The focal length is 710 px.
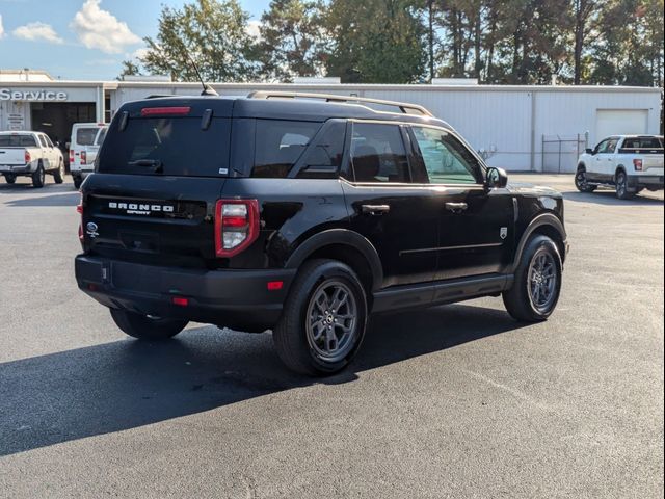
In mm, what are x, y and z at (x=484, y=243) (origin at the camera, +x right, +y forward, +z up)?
(1349, 6336, 51)

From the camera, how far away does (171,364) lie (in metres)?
5.52

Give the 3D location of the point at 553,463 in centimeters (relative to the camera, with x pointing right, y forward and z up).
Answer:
(116, 376, -112)

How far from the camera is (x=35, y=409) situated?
4492 mm

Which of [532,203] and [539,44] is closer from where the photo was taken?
[532,203]

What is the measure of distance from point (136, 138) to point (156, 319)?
64.3 inches

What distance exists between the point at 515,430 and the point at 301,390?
1.49 m

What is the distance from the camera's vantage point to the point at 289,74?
59.7 m

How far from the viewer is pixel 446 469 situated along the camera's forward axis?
368 cm

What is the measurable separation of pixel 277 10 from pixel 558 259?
55778 mm

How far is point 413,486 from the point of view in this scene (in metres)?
3.50

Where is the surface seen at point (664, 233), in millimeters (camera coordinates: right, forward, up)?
(717, 1543, 35)

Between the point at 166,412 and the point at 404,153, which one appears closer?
the point at 166,412

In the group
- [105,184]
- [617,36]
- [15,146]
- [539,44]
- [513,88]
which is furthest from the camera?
[539,44]

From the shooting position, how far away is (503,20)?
51688 millimetres

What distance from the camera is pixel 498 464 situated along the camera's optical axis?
3.74 m

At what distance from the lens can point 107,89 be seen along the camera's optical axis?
3644 cm

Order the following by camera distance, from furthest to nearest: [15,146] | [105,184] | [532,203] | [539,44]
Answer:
1. [539,44]
2. [15,146]
3. [532,203]
4. [105,184]

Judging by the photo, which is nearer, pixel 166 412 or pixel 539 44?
pixel 166 412

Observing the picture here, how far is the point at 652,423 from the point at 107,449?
126 inches

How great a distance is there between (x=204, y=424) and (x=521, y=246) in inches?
145

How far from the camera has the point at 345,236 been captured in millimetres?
5188

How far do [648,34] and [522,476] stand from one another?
7.43 ft
